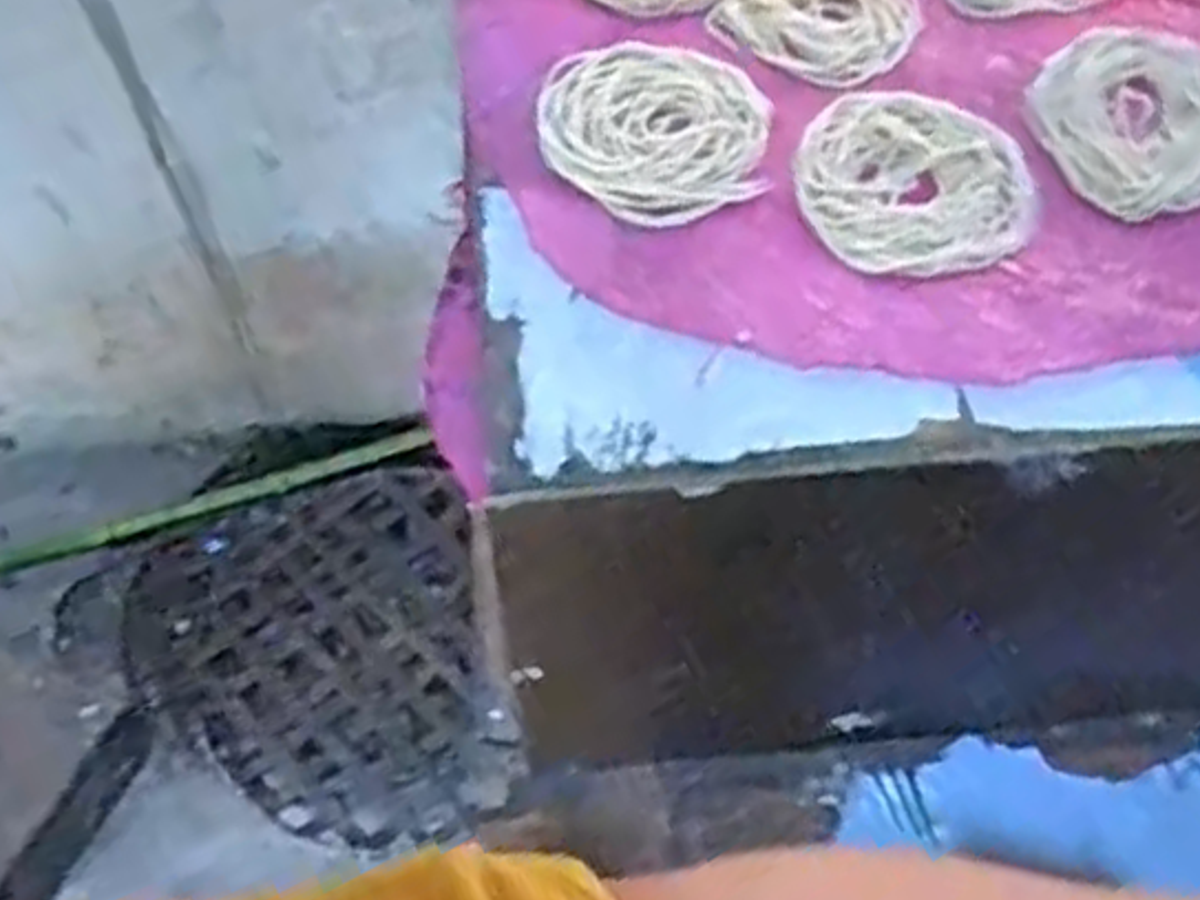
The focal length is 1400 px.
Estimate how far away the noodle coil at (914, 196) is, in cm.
45.8
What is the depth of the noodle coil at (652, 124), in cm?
46.9
